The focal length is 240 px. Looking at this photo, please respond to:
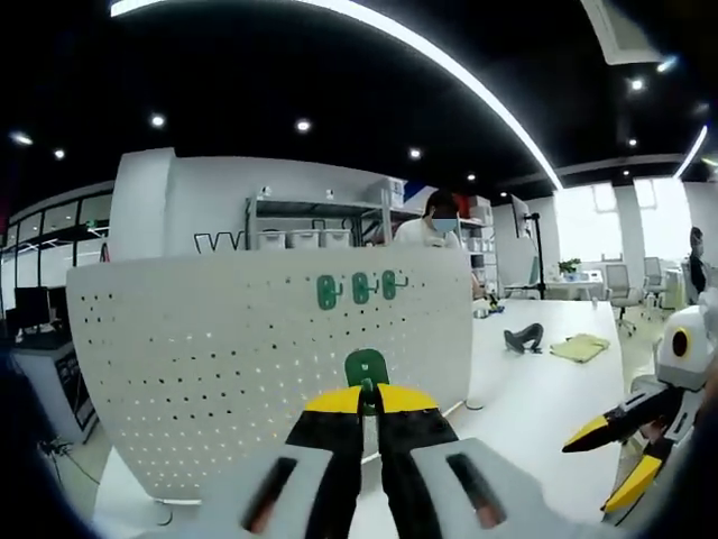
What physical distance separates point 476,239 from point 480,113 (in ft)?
7.357

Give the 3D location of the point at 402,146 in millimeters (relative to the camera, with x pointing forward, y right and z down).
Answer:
(3143, 556, -1915)

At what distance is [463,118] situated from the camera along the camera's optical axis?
8.098 feet

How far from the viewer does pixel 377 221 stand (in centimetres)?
337.5

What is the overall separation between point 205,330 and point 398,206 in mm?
2948

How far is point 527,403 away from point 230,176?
3.067 m

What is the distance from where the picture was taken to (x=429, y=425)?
0.065 metres

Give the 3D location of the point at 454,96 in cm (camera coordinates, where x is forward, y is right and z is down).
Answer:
(204.8, 105.6, -210.0)

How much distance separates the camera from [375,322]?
34.5 cm

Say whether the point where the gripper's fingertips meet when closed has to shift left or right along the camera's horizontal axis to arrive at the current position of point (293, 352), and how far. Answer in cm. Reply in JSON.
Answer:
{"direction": "left", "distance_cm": 8.7}

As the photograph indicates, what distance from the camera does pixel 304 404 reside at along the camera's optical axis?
0.916 feet

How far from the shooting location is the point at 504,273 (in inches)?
172.21

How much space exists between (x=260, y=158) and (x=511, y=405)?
315.6 centimetres

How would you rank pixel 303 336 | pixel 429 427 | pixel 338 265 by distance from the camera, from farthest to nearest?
pixel 338 265, pixel 303 336, pixel 429 427

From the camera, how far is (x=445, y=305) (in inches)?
17.35

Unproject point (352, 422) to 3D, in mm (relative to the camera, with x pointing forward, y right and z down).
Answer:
(71, -4, 51)

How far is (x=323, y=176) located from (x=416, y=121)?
146.7cm

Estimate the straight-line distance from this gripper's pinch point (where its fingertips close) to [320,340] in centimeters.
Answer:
18.4

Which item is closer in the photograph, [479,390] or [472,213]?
[479,390]

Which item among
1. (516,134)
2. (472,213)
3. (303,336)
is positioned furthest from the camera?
(472,213)

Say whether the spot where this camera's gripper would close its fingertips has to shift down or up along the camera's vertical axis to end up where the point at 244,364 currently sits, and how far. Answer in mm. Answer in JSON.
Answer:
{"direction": "down", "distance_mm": 55}

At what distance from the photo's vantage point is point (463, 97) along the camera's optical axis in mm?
2046

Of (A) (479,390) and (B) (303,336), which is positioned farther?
(A) (479,390)

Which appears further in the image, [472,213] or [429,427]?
[472,213]

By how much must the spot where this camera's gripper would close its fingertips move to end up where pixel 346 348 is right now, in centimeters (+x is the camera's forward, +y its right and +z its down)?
(19.3, -2.3, 5.1)

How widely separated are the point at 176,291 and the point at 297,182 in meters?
2.897

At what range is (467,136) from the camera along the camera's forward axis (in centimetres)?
289.1
